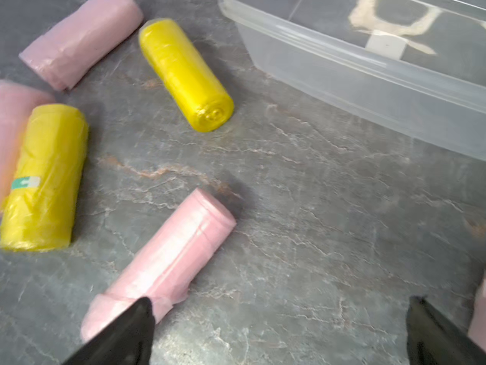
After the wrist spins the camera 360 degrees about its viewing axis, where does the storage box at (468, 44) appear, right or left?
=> right
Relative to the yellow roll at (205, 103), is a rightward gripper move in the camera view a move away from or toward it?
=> away from
